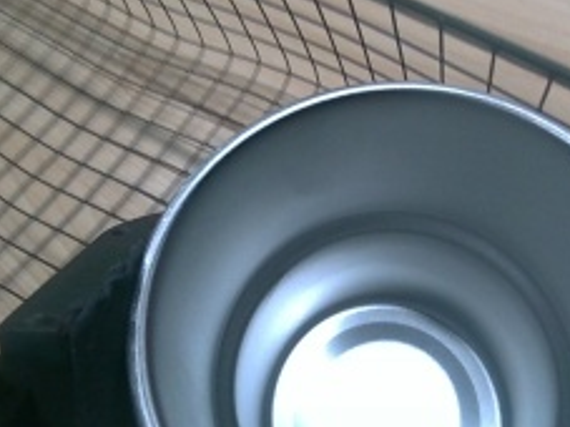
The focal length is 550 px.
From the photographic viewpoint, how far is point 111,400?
7.3 centimetres

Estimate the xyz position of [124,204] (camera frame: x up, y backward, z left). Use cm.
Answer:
(0.3, -20.5, 5.7)

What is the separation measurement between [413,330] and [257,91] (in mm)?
136

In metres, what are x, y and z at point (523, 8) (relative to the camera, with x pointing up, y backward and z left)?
(0.083, -0.209, -0.096)

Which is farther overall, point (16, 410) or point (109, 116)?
point (109, 116)

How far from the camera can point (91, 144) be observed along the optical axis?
22.1 cm

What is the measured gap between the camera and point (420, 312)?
103mm

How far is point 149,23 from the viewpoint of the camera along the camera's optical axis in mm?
241

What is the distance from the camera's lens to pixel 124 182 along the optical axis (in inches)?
8.23

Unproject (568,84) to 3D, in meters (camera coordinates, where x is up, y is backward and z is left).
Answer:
(0.026, -0.105, -0.058)

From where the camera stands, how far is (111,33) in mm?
245

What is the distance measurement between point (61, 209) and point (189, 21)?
9.5 centimetres

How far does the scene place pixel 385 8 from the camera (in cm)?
21.9

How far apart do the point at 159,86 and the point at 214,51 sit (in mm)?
27

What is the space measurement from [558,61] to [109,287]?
188 millimetres

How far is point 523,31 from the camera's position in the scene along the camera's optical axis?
204 millimetres

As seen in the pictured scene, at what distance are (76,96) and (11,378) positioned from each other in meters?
0.19

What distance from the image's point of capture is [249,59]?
0.729 feet
